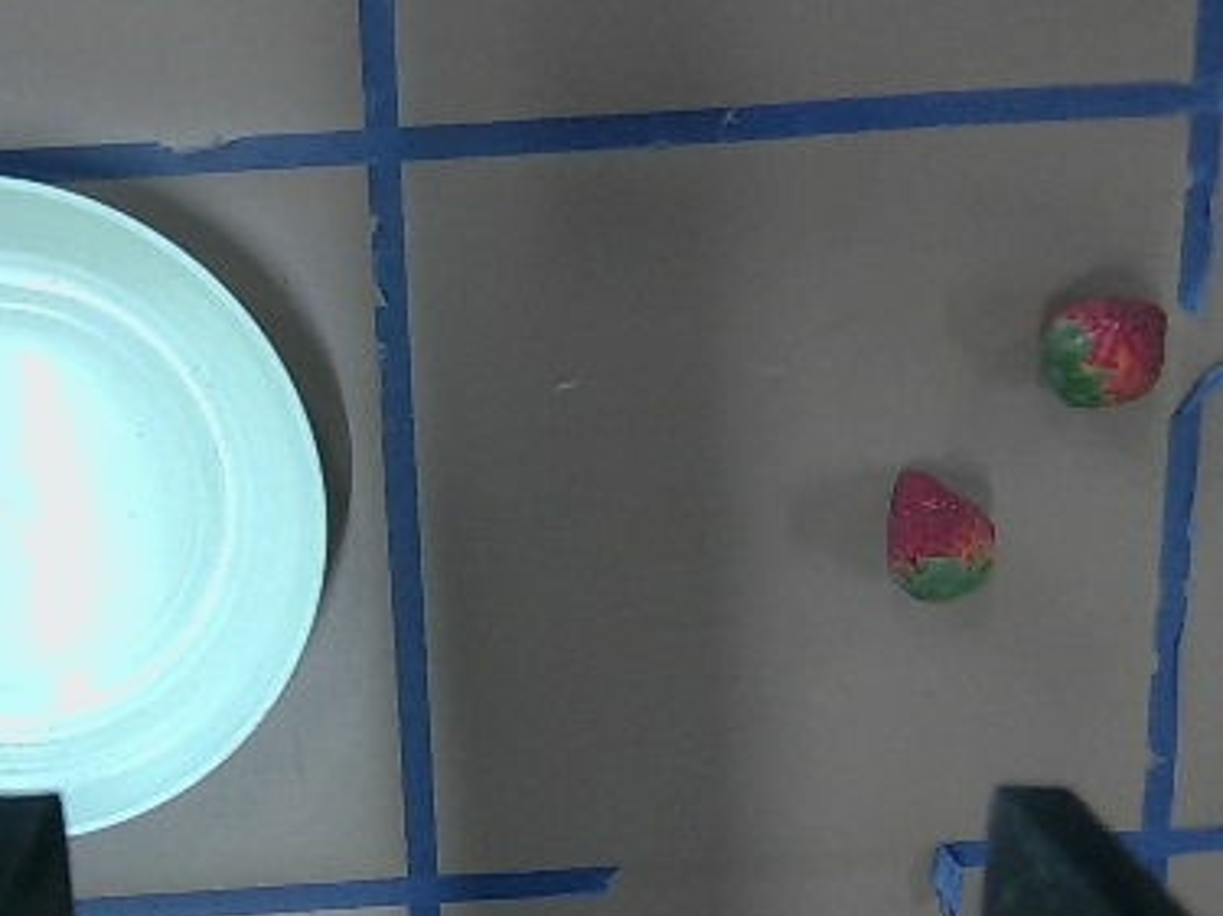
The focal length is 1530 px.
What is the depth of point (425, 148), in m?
0.44
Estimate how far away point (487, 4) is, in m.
0.43
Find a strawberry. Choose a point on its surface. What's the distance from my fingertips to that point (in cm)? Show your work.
Where the fingertips would meet: at (524, 830), depth ~ 15.9 cm
Strawberry: at (944, 539), depth ~ 44.3 cm
Forward = object depth - fingertip depth = 44.3 - 15.9 = 28.4 cm
Right of the fingertips ~ 14.2 cm
Down from the fingertips ~ -1.6 cm
Straight-line distance = sqrt(forward**2 + right**2 + down**2) = sqrt(28.4**2 + 14.2**2 + (-1.6)**2) = 31.8 cm
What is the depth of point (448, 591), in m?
0.47
